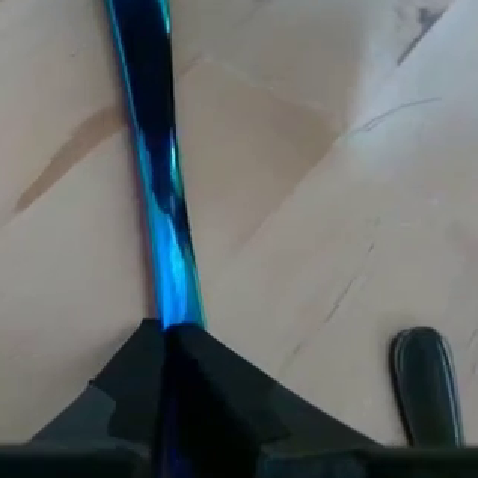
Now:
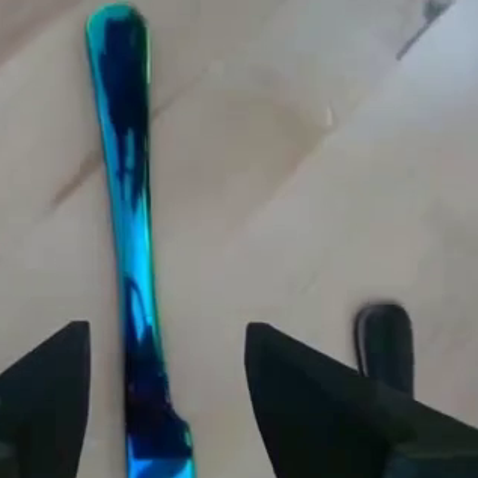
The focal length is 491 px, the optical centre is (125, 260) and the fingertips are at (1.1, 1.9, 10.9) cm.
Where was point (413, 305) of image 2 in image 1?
[448, 329]
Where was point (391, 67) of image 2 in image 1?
[392, 73]
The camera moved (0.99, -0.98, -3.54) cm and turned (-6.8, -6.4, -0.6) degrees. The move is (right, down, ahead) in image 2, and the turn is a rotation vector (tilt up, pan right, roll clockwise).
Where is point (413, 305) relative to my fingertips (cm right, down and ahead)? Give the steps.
In image 1: (448, 329)
Lens distortion: small
Without the rotation = (448, 329) rotated by (6.8, 6.4, 0.6) degrees = (529, 278)
Parallax in x = 529 - 413 = 116 px
Pixels from centre = 529 - 125 = 404 px
Depth = (focal length * move right - pixels from centre * move ahead) / parallax = (491 * 0.99 - 404 * (-3.54)) / 116 = (486.09 - (-1430.16)) / 116 = 1916.25 / 116 = 16.5 cm
Right of the camera = (x - centre x) * depth / focal length = (413 - 125) * 16.5 / 491 = 9.7 cm
Down from the camera = (y - centre y) * depth / focal length = (305 - 260) * 16.5 / 491 = 1.5 cm
Offset = (right, down, depth) - fingertips = (9.7, 1.5, 16.5) - (1.1, 1.9, 10.9) = (8.6, -0.4, 5.6) cm
Between the fingers? no
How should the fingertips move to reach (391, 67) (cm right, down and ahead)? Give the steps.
In image 1: (392, 73)
Lens distortion: small
Without the rotation = (392, 73) rotated by (6.8, 6.4, 0.6) degrees = (489, -11)
Parallax in x = 489 - 391 = 98 px
Pixels from centre = 489 - 125 = 364 px
Depth = (focal length * move right - pixels from centre * move ahead) / parallax = (491 * 0.99 - 364 * (-3.54)) / 98 = (486.09 - (-1288.56)) / 98 = 1774.65 / 98 = 18.1 cm
Right of the camera ≈ 9.9 cm
Down from the camera ≈ -7.3 cm
Offset = (right, down, depth) - fingertips = (9.9, -7.3, 18.1) - (1.1, 1.9, 10.9) = (8.8, -9.2, 7.2) cm
Between the fingers? no
